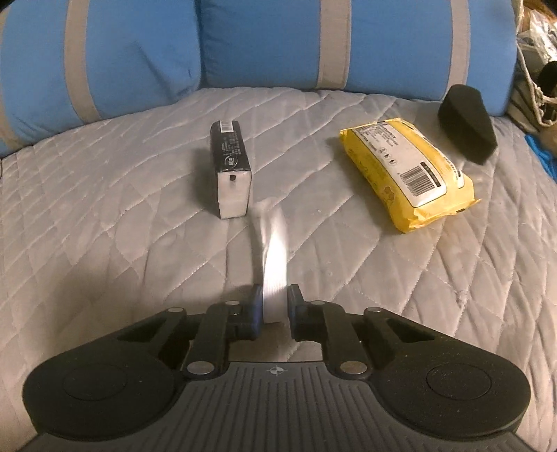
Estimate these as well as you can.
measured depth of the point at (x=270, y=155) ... 252 millimetres
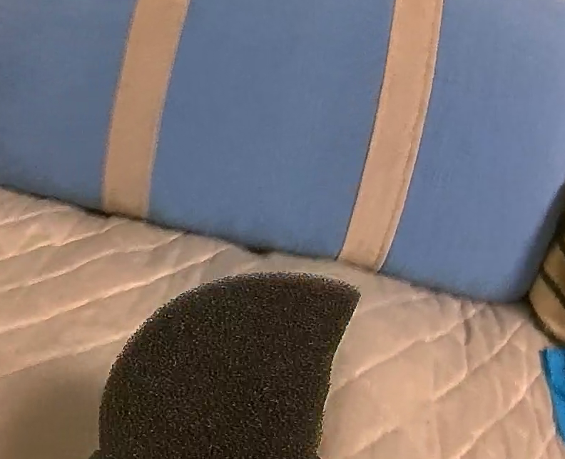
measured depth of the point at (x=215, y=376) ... 128 millimetres
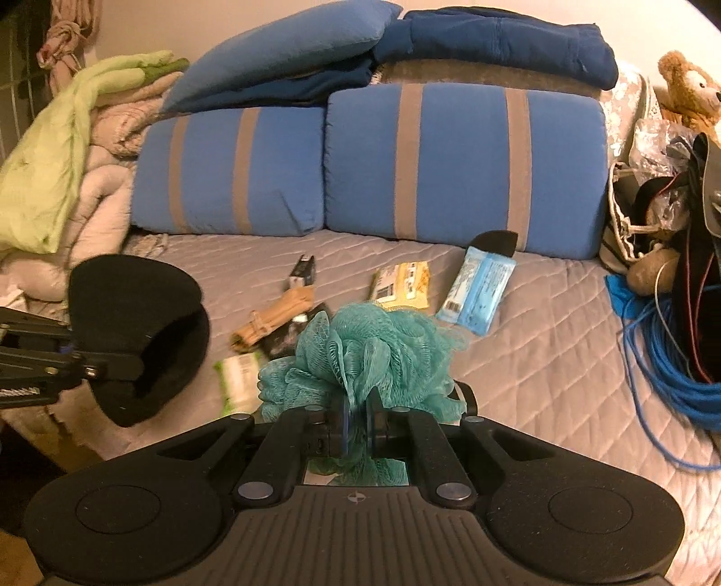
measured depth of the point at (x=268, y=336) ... 415 millimetres
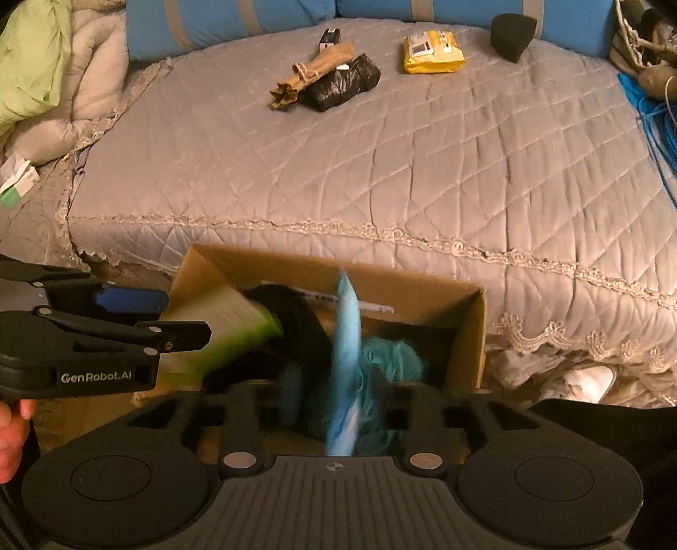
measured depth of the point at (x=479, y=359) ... 181 millimetres
